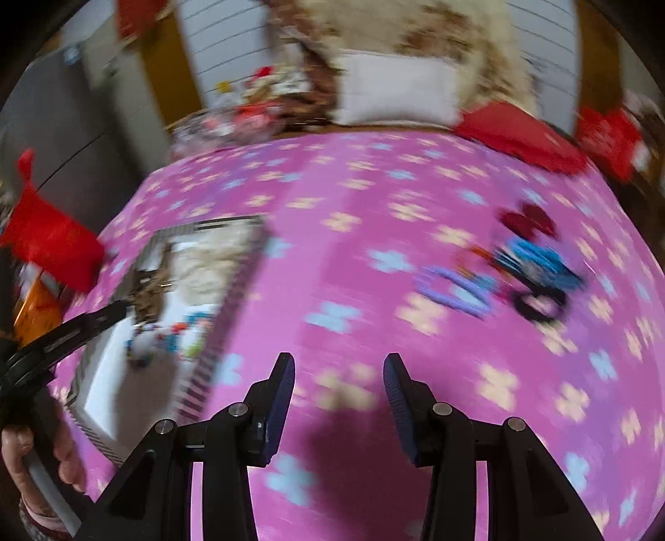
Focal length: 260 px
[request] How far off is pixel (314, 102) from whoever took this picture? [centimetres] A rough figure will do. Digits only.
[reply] 68
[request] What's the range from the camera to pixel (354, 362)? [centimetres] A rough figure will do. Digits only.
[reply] 21
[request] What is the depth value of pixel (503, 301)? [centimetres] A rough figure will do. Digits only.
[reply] 22
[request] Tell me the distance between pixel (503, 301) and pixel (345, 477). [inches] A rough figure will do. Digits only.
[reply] 9
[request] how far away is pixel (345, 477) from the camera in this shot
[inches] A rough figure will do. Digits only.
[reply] 6
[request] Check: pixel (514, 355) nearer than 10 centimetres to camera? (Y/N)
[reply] N.
